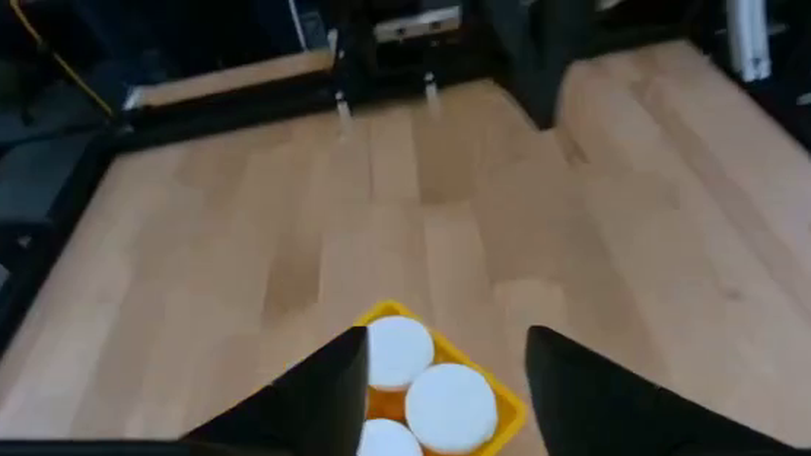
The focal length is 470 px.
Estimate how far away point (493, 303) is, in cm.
34.5
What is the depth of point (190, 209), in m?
0.493
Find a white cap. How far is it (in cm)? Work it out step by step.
Pixel: (449, 395)
Endpoints: (406, 409), (495, 409)
Span in the image = 495 - 406 = 89 px
Real span ~ 4.2 cm
Distance from the camera = focal length * real span / span in the image = 470 * 4.2 / 89 = 22.2 cm
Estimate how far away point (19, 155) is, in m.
2.712
